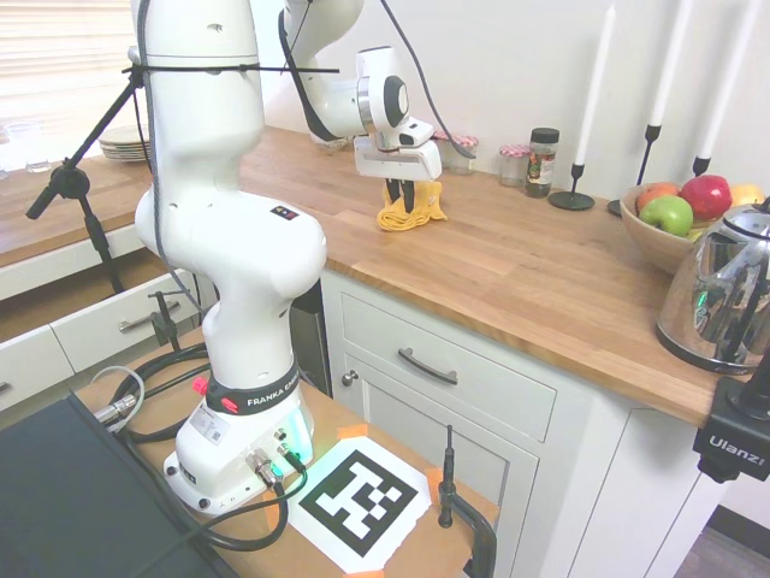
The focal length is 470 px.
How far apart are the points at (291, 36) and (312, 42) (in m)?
0.031
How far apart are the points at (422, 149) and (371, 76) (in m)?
0.170
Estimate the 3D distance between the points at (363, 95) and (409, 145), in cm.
14.7
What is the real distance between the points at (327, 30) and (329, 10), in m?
0.034
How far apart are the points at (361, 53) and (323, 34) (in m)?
0.220
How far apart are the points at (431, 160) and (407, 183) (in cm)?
8.9
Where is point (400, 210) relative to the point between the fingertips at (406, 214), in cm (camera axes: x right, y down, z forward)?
-1.4, -0.8, -1.5
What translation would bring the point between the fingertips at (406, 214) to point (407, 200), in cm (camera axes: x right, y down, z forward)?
0.1, -2.5, -4.1
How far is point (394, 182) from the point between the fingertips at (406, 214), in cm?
8.6
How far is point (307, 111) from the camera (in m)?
0.818
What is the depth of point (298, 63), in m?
0.718
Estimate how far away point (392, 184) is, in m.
1.021
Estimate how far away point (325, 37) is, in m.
0.654
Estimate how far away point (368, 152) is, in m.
0.998
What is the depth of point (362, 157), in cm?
101.7
